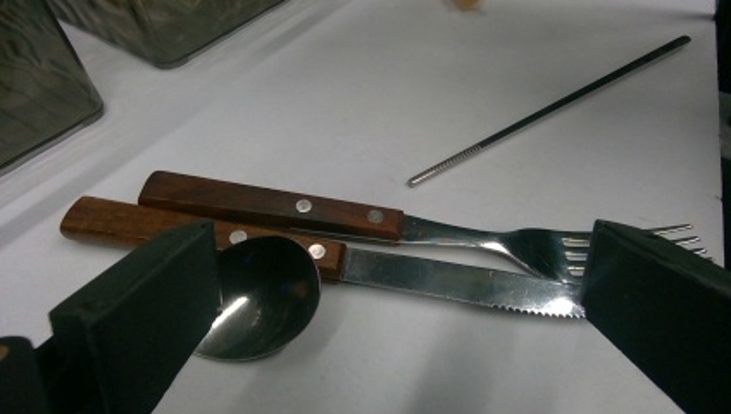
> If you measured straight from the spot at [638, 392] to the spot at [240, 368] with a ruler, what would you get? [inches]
around 4.9 in
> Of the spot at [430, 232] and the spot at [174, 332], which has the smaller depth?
the spot at [174, 332]
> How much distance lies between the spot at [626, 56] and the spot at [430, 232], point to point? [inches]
around 8.2 in
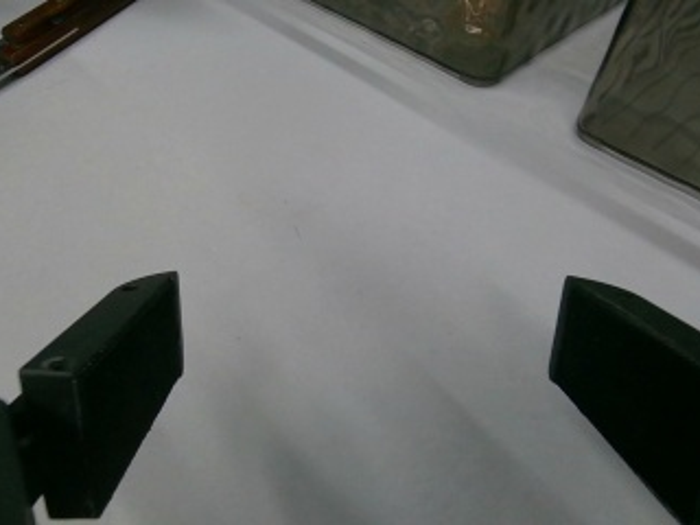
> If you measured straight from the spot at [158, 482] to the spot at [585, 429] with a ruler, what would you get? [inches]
around 4.2 in
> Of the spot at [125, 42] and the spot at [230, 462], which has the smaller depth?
the spot at [230, 462]
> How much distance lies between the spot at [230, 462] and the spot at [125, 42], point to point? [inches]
around 8.7 in
